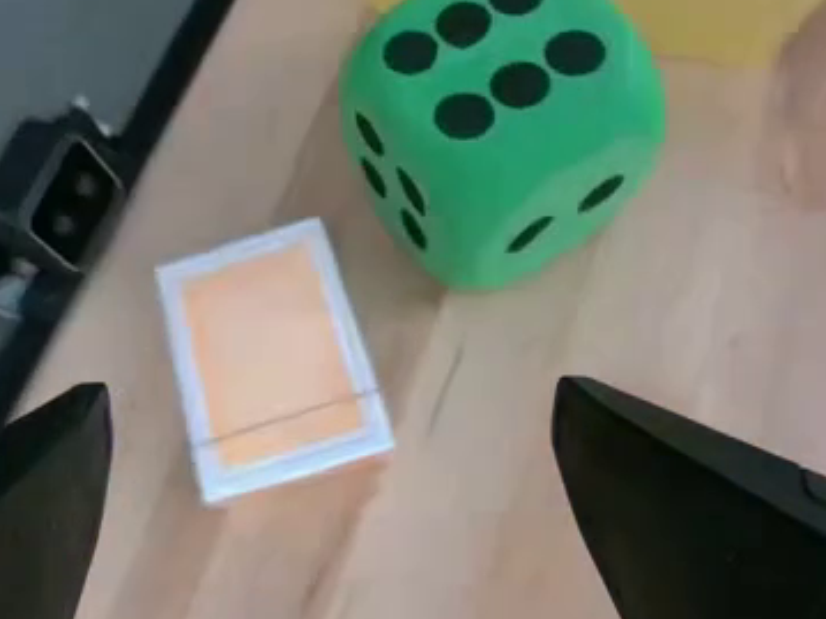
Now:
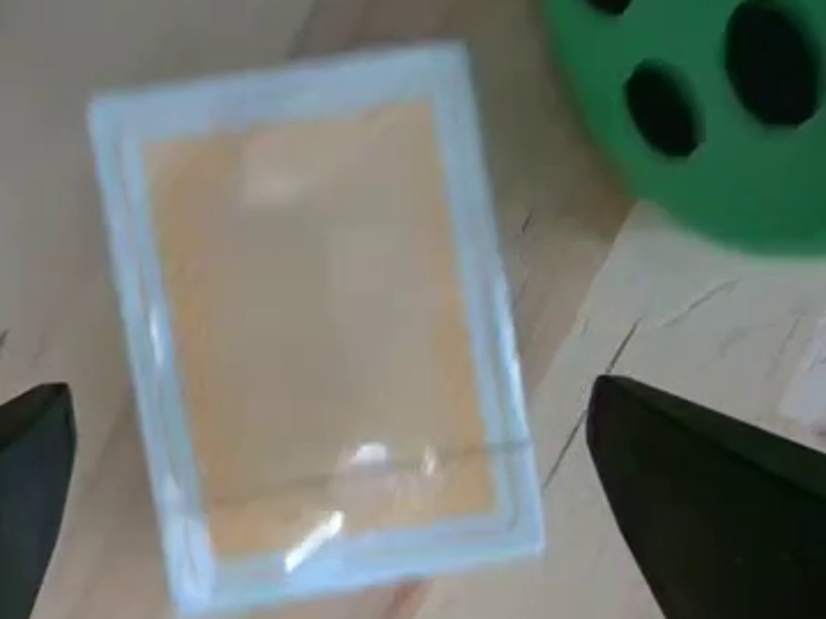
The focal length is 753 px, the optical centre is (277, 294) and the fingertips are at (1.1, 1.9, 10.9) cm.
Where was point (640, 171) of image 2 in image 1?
[423, 260]
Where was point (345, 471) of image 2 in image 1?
[285, 414]
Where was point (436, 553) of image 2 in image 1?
[335, 453]
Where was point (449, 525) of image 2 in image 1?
[340, 437]
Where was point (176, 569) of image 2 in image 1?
[202, 476]
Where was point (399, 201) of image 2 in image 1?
[299, 288]
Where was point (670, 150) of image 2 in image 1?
[422, 247]
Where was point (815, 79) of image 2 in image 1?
[423, 198]
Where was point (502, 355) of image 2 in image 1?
[356, 350]
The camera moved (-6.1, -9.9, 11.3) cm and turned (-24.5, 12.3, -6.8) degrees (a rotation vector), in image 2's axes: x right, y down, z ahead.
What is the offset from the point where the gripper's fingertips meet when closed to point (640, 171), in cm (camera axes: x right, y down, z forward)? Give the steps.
Same point in image 1: (423, 260)
Lens distortion: small
Corrected for the turn = (423, 260) rotated by (24.5, -12.3, 6.8) degrees = (289, -77)
Disparity in x = 289 − 640 = -351 px
Pixels from centre = 289 − 277 = 12 px
Depth = (focal length × move right − pixels from centre × move ahead) / disparity = (753 × (-6.1) − 12 × 11.3) / (-351) = (-4593.3 − 135.6) / (-351) = -4728.9 / (-351) = 13.5 cm
Right of the camera = (x − centre x) × depth / focal length = (640 − 277) × 13.5 / 753 = 6.5 cm
Down from the camera = (y − centre y) × depth / focal length = (171 − 294) × 13.5 / 753 = -2.2 cm
Offset = (right, down, depth) − fingertips = (6.5, -2.2, 13.5) − (1.1, 1.9, 10.9) = (5.4, -4.1, 2.6) cm
Between the fingers? no
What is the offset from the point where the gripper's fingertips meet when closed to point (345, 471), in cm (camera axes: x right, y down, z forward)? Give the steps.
Same point in image 1: (285, 414)
Lens distortion: small
Corrected for the turn = (285, 414) rotated by (24.5, -12.3, 6.8) degrees = (122, 74)
Disparity in y = 74 − 471 = -397 px
Pixels from centre = 74 − 294 = -220 px
Depth = (focal length × move down − pixels from centre × move ahead) / disparity = (753 × (-9.9) − (-220) × 11.3) / (-397) = (-7454.7 − (-2486)) / (-397) = -4968.7 / (-397) = 12.5 cm
Right of the camera = (x − centre x) × depth / focal length = (345 − 277) × 12.5 / 753 = 1.1 cm
Down from the camera = (y − centre y) × depth / focal length = (471 − 294) × 12.5 / 753 = 2.9 cm
Offset = (right, down, depth) − fingertips = (1.1, 2.9, 12.5) − (1.1, 1.9, 10.9) = (0.0, 1.0, 1.6) cm
Between the fingers? maybe
